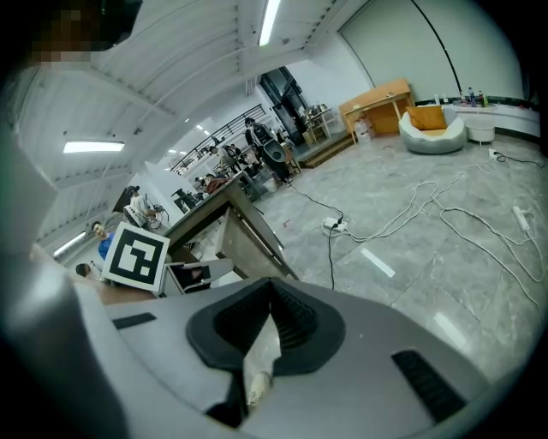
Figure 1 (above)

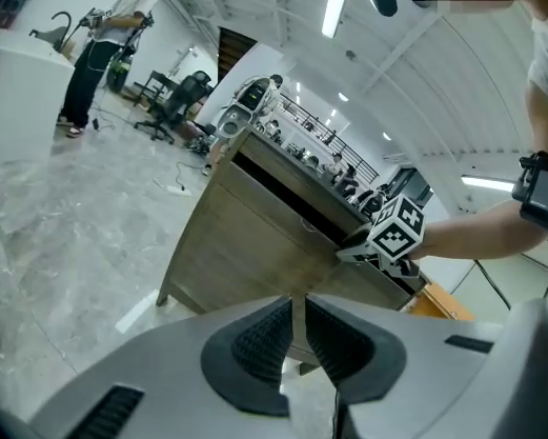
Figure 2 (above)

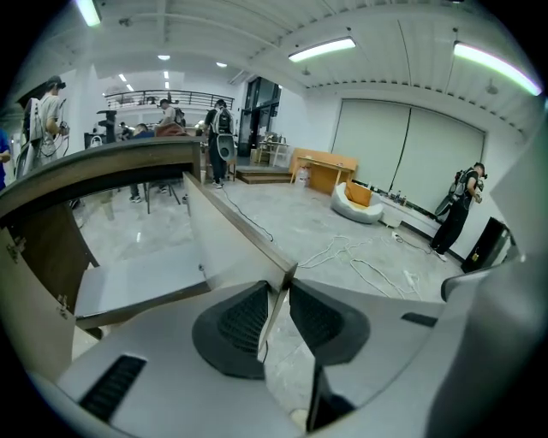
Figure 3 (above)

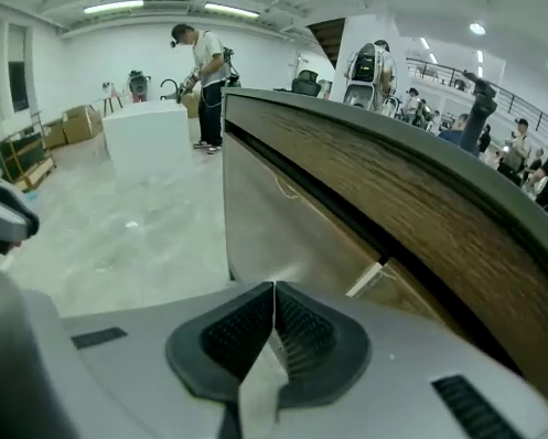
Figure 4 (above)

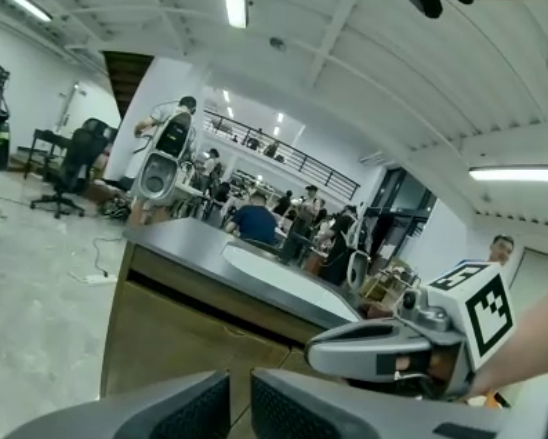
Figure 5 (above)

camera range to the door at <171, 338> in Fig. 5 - 0.350 meters.
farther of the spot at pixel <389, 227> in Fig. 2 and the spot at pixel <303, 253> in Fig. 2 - The spot at pixel <303, 253> in Fig. 2.
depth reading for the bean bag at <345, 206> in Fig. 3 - 1.911 meters.
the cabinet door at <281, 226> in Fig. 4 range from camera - 0.230 meters.
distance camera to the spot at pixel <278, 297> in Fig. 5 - 0.399 meters.
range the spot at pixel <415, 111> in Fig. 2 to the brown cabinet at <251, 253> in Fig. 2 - 3.303 meters.
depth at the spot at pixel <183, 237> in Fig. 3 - 1.001 meters.
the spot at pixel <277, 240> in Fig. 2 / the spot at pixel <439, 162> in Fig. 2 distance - 3.784 meters.
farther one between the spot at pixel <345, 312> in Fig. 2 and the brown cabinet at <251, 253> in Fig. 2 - The brown cabinet at <251, 253> in Fig. 2.
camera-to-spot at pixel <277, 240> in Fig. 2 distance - 0.419 meters.
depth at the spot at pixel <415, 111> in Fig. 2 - 1.697 meters.
